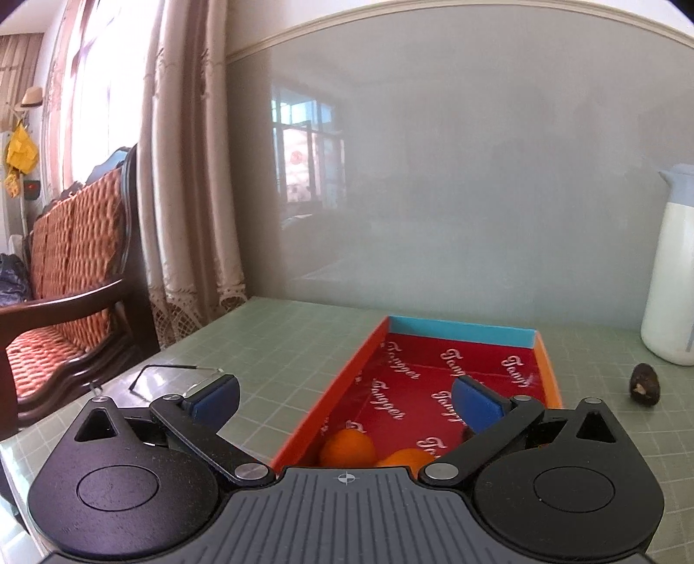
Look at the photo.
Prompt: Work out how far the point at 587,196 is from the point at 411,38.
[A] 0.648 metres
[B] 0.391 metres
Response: B

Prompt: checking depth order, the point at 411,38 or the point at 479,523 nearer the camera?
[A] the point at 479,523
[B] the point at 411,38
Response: A

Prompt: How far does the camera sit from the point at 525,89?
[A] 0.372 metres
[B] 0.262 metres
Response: A

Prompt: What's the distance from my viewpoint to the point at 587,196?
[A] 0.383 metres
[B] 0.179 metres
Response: A

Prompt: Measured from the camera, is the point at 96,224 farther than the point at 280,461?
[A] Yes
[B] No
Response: A

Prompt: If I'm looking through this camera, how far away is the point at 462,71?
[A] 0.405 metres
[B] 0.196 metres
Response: A

